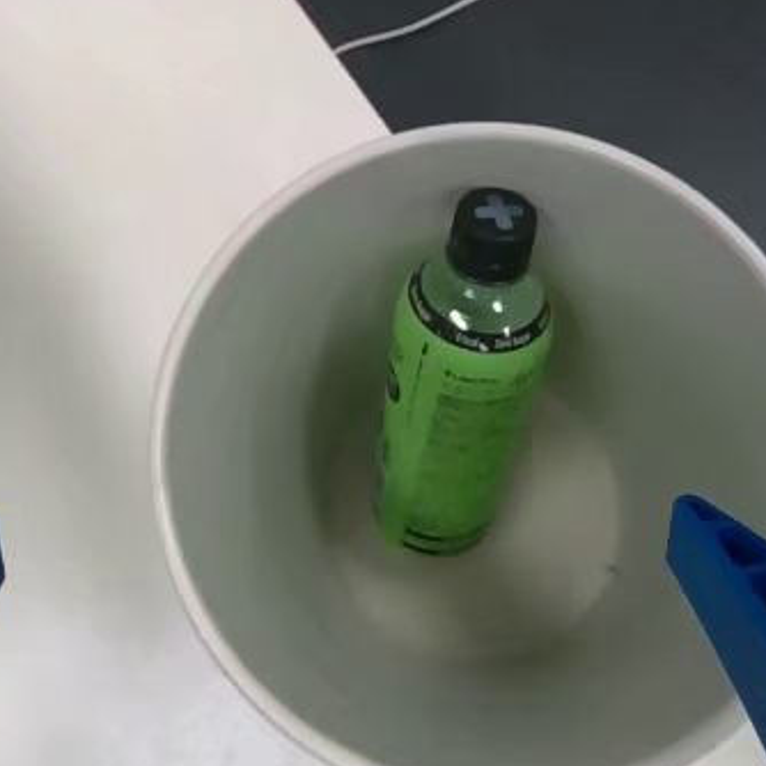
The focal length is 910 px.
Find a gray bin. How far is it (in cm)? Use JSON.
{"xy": [258, 448], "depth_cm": 37.7}
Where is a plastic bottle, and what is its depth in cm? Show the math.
Pixel: (459, 413)
Edge pixels: (391, 362), (541, 382)
Size in pixels = √((541 − 391)² + (382 − 362)²) = 151 px
True size ≈ 5.9 cm
Distance from the camera = focal length × true size ÷ size in pixels = 910 × 5.9 ÷ 151 = 35.6 cm
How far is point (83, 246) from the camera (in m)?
0.581
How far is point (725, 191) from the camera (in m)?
1.287
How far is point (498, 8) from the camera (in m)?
1.459
